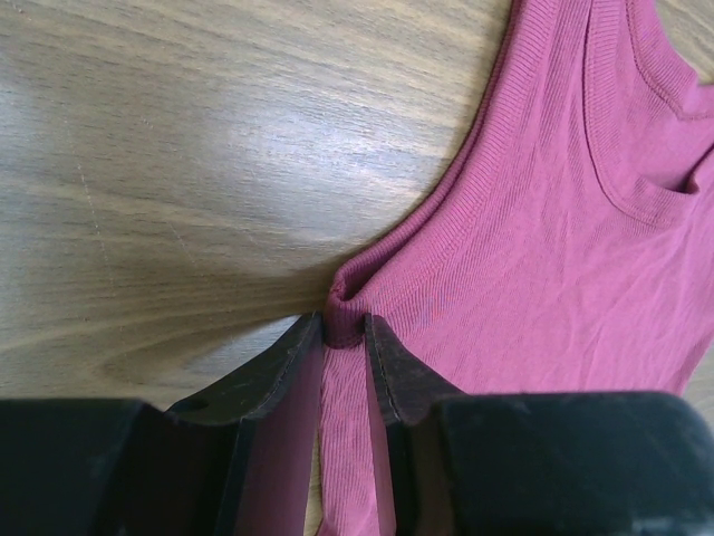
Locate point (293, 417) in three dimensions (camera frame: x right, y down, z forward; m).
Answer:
(-0.012, 0.026, 0.080)

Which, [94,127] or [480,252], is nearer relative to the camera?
[94,127]

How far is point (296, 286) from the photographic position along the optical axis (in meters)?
0.15

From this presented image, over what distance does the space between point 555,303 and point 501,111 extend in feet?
0.38

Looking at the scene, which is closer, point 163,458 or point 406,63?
point 163,458

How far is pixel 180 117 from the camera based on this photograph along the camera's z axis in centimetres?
11.8

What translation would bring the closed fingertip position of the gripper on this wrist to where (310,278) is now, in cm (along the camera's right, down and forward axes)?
(-1.2, -1.5, 0.7)

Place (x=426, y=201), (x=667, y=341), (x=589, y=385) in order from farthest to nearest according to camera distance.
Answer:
(x=667, y=341), (x=589, y=385), (x=426, y=201)

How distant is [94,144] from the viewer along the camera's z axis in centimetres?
11.1

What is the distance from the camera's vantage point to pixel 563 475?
30 millimetres

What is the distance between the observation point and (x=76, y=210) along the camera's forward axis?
114mm

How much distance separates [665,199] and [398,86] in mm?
182

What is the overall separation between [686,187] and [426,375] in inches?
10.15

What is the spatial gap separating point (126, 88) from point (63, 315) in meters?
0.06

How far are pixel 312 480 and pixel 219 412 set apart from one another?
0.14 metres

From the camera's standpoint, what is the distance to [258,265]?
144 millimetres

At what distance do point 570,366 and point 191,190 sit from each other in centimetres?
24.0

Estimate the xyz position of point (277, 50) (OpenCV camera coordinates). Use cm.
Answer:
(-2.4, -6.4, 12.4)

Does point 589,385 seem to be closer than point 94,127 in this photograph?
No

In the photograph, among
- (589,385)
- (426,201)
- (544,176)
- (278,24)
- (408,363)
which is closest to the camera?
(408,363)

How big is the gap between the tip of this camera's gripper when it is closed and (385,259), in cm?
3.2

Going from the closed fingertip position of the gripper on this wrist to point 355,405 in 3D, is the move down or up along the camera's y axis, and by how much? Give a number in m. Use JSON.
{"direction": "down", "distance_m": 0.040}

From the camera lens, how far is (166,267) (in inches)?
5.11

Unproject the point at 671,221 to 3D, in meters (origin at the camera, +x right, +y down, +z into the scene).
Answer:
(0.180, -0.030, 0.250)

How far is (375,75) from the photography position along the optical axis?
0.14m

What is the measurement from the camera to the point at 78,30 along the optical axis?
10.1 cm

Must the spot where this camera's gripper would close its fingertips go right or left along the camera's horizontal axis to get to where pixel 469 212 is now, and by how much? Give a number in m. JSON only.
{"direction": "right", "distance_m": 0.050}
